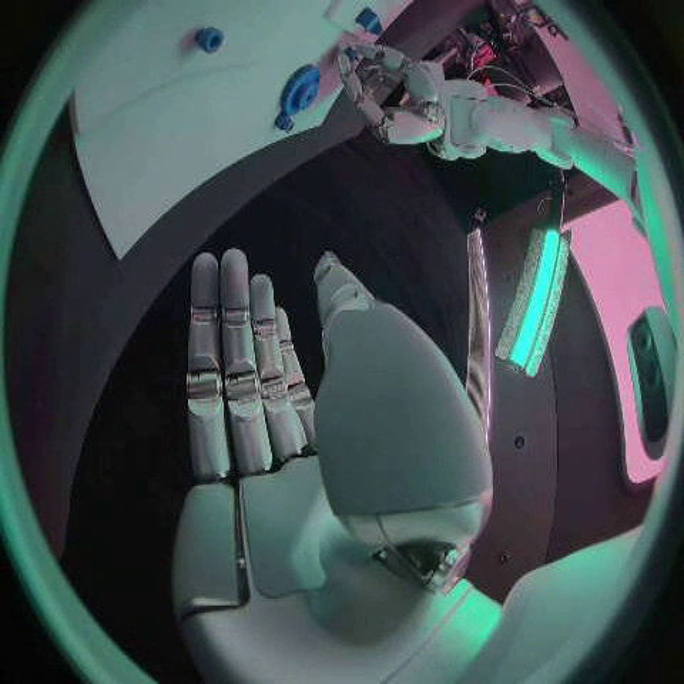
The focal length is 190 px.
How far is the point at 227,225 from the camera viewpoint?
285 millimetres

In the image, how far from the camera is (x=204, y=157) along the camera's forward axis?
0.429 feet

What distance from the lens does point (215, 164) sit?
0.154 m
